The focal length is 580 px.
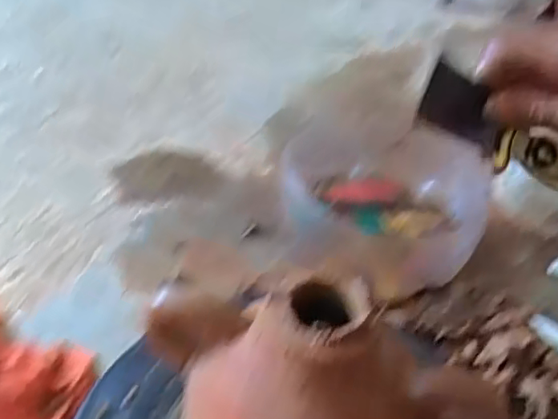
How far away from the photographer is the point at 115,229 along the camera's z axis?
0.767 m

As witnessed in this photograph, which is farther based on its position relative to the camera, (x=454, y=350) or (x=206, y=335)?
(x=454, y=350)

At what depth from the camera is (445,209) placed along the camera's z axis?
2.534 ft

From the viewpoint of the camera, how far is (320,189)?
31.26 inches

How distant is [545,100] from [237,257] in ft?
1.476

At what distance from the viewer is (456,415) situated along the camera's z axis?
12.86 inches

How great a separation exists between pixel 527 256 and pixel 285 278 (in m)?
0.348

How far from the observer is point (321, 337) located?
0.285 m

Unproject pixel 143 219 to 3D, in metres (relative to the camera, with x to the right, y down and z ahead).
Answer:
(-0.180, 0.013, 0.775)

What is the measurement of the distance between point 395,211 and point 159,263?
0.305 metres

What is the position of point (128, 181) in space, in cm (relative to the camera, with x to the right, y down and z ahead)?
(-20.4, -3.7, 79.0)

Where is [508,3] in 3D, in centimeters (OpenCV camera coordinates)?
(59.6, -53.4, 154.4)

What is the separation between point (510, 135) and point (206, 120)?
797 mm

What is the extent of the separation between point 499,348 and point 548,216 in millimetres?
245

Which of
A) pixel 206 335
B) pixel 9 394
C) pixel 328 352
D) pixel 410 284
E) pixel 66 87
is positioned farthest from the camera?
pixel 66 87

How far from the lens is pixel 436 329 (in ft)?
2.121

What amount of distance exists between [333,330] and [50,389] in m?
0.377

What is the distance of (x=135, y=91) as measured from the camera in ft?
3.588

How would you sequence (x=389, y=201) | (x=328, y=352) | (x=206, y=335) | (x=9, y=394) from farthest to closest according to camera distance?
(x=389, y=201) > (x=9, y=394) > (x=206, y=335) > (x=328, y=352)

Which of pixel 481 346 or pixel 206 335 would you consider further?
pixel 481 346

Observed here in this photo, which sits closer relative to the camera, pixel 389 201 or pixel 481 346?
pixel 481 346

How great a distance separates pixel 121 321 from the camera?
655 millimetres

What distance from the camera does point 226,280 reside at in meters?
0.702
